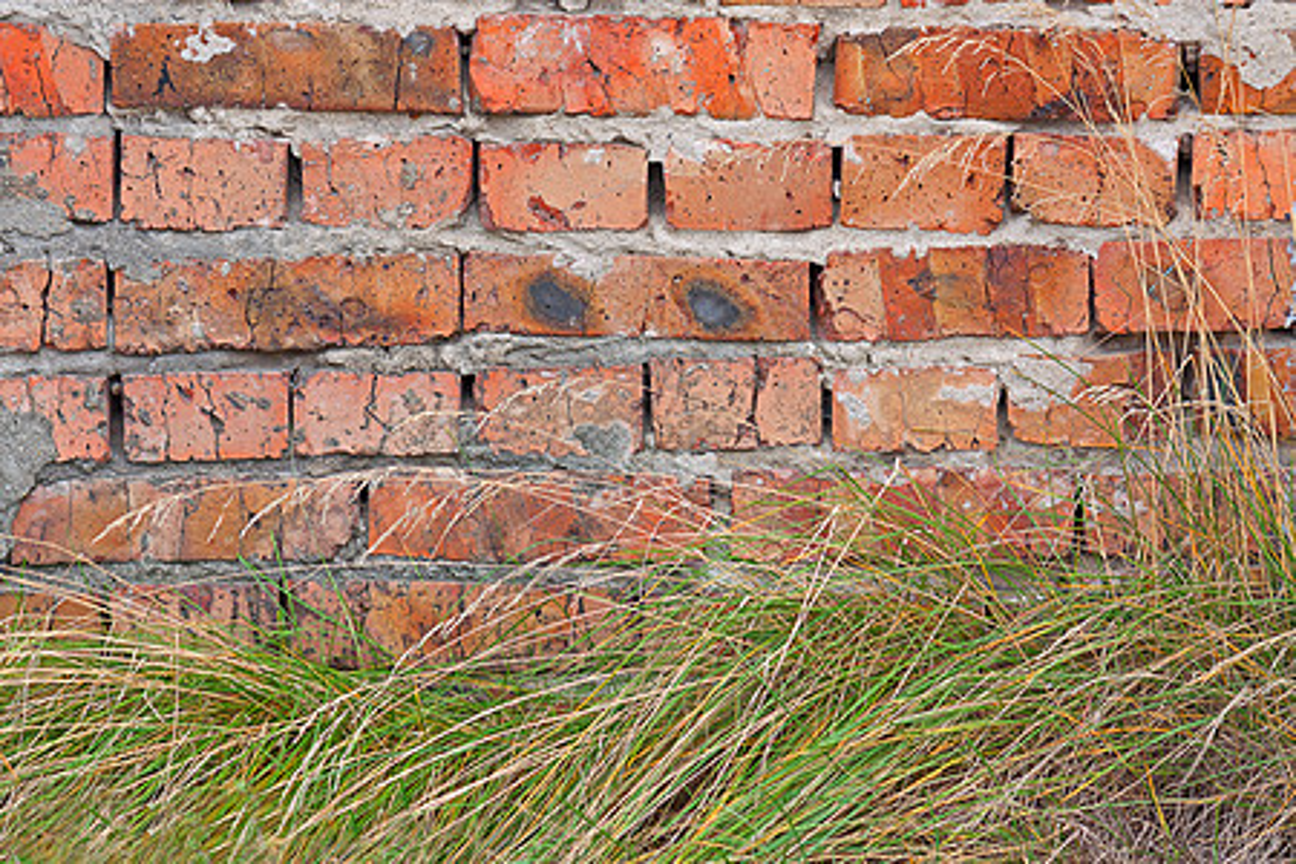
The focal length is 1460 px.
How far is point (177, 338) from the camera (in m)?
1.07
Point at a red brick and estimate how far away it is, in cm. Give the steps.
Pixel: (286, 67)
Edge pixels: (113, 64), (456, 70)
Apparent span = sqrt((456 - 113)^2 + (70 - 64)^2) = 343 px
Real span: about 24.8 cm
Depth = focal length * real span / apparent span = 1460 * 24.8 / 343 = 105.6 cm
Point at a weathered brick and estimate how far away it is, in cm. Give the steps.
Pixel: (185, 519)
Edge pixels: (15, 525), (358, 516)
Apparent span = sqrt((358 - 15)^2 + (525 - 516)^2) = 343 px
Real span: about 25.2 cm
Depth = focal length * real span / apparent span = 1460 * 25.2 / 343 = 107.3 cm
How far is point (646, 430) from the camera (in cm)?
108.4
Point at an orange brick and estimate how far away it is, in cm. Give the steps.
Pixel: (643, 67)
Edge pixels: (470, 61), (813, 70)
Apparent span = sqrt((813 - 470)^2 + (70 - 61)^2) = 343 px
Real span: about 25.0 cm
Depth = focal length * real span / apparent span = 1460 * 25.0 / 343 = 106.4 cm
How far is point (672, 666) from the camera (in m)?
0.94
